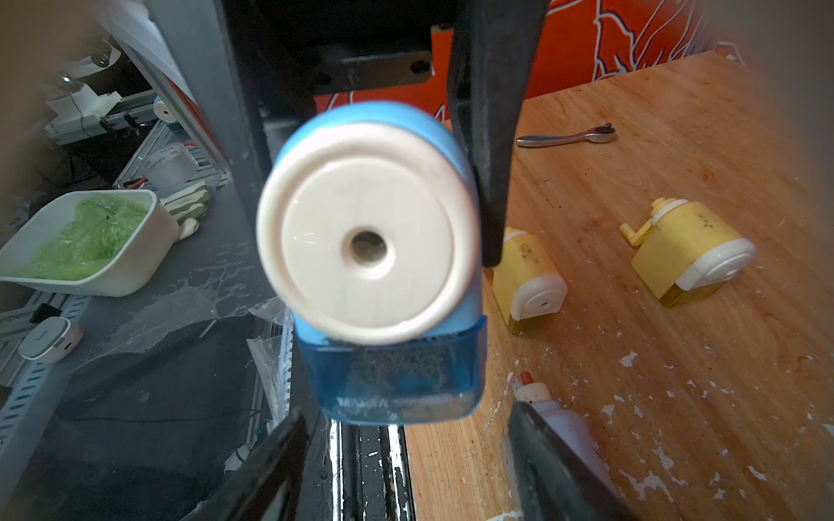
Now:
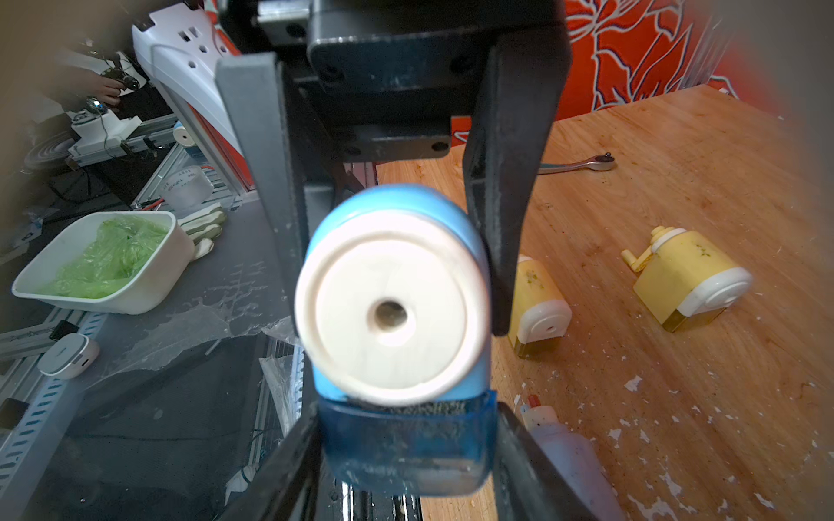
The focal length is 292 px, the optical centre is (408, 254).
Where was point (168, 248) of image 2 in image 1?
[149, 227]
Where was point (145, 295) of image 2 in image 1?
[127, 276]
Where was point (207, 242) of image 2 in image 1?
[192, 222]
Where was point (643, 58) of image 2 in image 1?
[648, 22]
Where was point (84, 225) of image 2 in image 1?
[61, 204]
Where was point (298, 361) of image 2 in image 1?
[286, 341]
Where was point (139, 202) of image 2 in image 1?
[121, 181]
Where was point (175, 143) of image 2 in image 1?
[157, 120]
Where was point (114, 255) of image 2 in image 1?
[92, 236]
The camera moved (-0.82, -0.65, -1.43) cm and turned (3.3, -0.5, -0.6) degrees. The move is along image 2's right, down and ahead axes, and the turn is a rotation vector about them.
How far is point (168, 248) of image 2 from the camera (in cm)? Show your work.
In image 1: (149, 227)
Lens distortion: small
Corrected for the turn = (149, 227) rotated by (-3.3, 0.5, 0.6) degrees = (155, 241)
Disparity in x = 155 - 168 = -13 px
Pixels from centre = 155 - 408 = -253 px
Depth = (focal length * move right - pixels from centre * move ahead) / disparity = (292 * (-0.82) - (-253) * (-1.43)) / (-13) = (-239.44 - 361.79) / (-13) = -601.23 / (-13) = 46.2 cm
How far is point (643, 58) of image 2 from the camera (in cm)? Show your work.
In image 1: (648, 22)
Lens distortion: small, but non-square pixels can throw off triangulation
Depth ~ 61.2 cm
